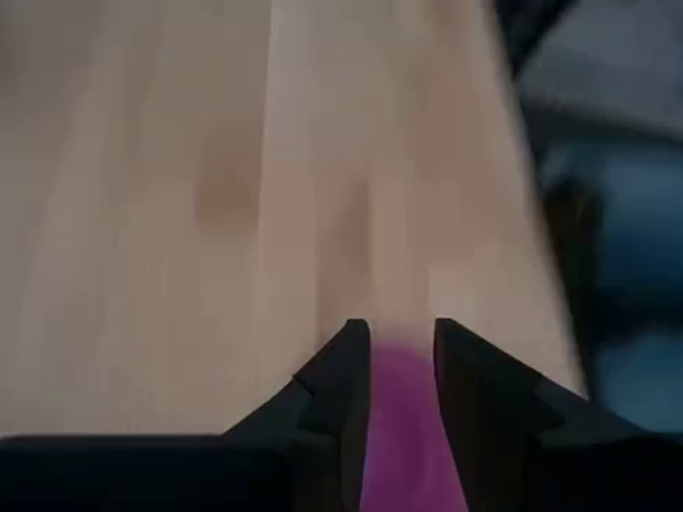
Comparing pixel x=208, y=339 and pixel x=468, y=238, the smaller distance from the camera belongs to pixel x=208, y=339.
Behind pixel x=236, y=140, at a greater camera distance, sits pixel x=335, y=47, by 7.9 cm.
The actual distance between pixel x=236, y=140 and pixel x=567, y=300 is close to 30.3 cm.
